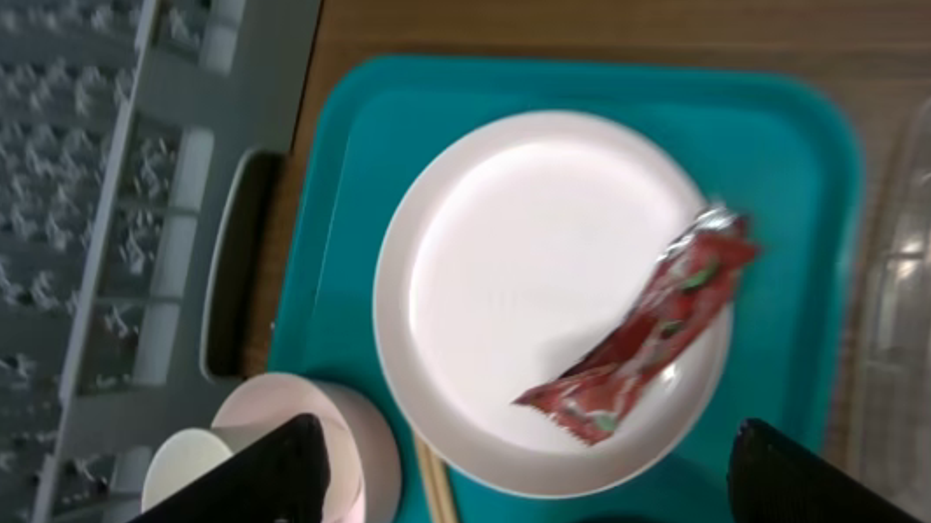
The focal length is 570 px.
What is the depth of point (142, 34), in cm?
29.7
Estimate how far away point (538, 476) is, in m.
0.274
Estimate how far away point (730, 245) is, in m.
0.246
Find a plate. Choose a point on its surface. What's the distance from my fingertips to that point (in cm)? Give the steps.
Where the fingertips would meet: pixel (524, 448), depth ≈ 9.5 cm
Plate: pixel (543, 212), depth ≈ 29.7 cm
Ahead = object depth − fingertip depth = 29.7 − 9.5 = 20.2 cm
Right of the fingertips ≈ 1.0 cm
Down from the fingertips ≈ -4.9 cm
Distance = √(ahead² + right² + down²) = √(20.2² + 1.0² + (-4.9)²) = 20.8 cm
